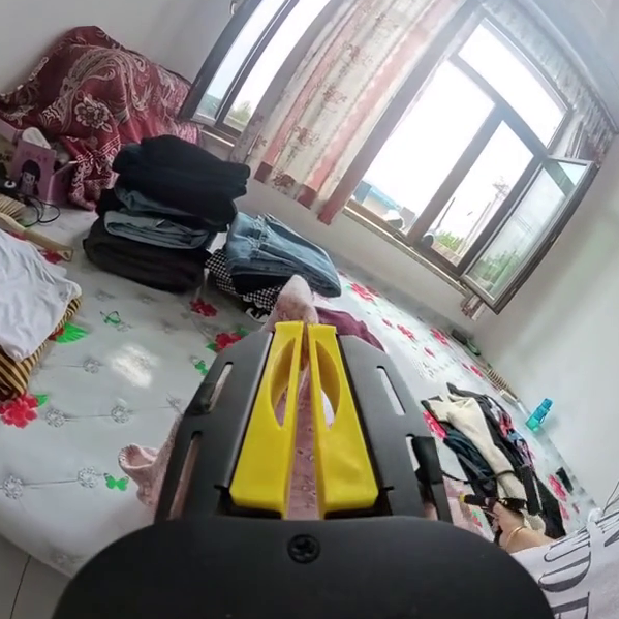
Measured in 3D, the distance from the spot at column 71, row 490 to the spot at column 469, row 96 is 3.5 m.
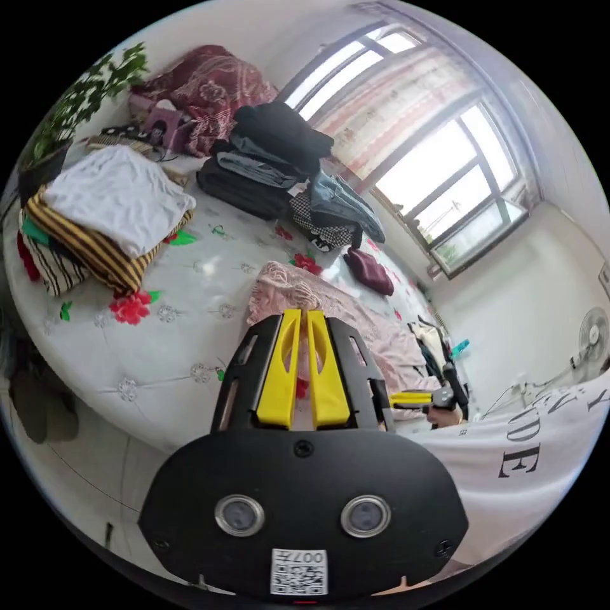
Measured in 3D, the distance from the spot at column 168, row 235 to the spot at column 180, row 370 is 0.3 m.
